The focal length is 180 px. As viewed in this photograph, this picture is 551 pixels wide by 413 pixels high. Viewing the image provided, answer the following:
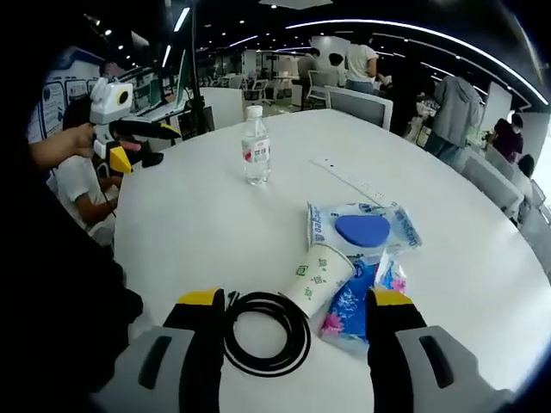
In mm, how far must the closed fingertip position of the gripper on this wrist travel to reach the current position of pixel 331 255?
98

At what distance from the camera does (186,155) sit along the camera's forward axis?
1.768 feet

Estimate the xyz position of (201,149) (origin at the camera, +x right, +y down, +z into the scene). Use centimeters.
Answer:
(-31.7, -21.6, 56.8)

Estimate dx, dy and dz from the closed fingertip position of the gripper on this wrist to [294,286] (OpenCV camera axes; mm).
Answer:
(-6, 35, 73)

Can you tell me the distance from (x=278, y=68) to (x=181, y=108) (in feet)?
16.131

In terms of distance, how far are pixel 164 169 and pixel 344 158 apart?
1.911 ft

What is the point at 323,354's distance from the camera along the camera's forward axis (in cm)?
18.4

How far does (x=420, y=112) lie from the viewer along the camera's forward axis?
1626 mm

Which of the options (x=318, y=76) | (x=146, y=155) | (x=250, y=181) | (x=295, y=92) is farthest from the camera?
(x=295, y=92)

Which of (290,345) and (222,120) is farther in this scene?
(222,120)

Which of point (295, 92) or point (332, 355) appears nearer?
point (332, 355)

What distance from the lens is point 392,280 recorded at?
0.745 feet

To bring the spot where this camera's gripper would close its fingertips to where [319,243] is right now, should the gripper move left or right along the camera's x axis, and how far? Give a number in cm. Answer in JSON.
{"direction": "right", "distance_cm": 2.7}

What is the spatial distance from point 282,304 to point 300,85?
406.4 cm

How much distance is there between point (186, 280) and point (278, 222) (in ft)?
0.653

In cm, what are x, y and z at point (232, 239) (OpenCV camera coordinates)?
(-10.3, 5.3, 31.3)

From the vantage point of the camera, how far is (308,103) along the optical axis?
10.008 feet

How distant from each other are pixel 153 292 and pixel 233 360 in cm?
17.5

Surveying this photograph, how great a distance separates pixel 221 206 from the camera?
36.9 cm

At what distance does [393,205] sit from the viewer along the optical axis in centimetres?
39.3

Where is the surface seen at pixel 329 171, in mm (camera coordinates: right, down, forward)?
(104, -103, 476)

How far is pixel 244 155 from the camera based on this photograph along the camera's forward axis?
0.370m

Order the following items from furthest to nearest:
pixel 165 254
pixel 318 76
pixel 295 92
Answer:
pixel 295 92
pixel 318 76
pixel 165 254

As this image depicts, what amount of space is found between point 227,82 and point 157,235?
5.038 m

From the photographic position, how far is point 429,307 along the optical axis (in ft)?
0.705

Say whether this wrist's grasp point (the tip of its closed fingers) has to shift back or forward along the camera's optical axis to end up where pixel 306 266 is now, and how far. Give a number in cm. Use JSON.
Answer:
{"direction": "forward", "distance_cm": 9.0}
